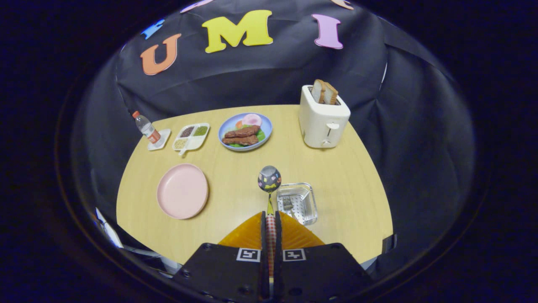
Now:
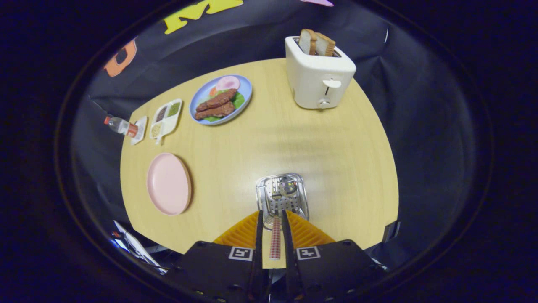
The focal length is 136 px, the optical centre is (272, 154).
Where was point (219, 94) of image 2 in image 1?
[245, 127]
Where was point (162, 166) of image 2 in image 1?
[180, 175]
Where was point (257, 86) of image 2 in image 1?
[275, 125]
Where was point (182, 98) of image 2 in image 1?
[210, 123]
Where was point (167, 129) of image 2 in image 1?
[191, 146]
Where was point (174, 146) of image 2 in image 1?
[196, 161]
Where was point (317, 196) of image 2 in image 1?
[320, 214]
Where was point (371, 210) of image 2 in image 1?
[367, 226]
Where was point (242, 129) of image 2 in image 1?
[261, 158]
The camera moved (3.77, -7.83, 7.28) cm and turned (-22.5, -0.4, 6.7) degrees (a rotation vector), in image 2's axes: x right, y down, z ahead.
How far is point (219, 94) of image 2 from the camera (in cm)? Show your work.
In image 1: (245, 127)
Lens distortion: too large to triangulate
Depth ≈ 35.3 cm
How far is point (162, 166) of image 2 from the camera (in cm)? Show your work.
In image 1: (180, 175)
Lens distortion: too large to triangulate
Depth ≈ 32.9 cm
